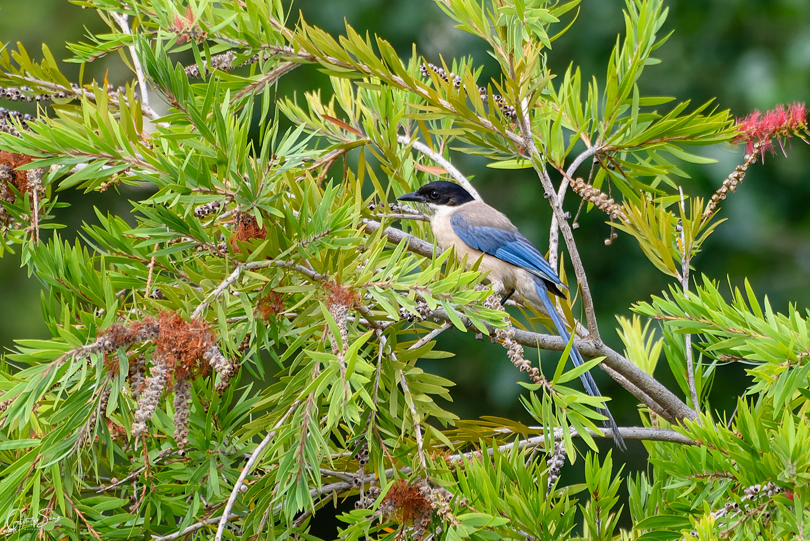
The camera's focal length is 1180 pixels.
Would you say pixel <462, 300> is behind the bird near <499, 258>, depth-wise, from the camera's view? No
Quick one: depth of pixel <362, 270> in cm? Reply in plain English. It's 65.8cm away.
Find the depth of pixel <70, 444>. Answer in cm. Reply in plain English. Pixel <70, 444> sits about 63.2cm away.
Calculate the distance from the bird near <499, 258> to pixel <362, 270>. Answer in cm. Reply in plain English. I get 46.5cm.
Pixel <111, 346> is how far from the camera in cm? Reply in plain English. Close to 61.5cm.
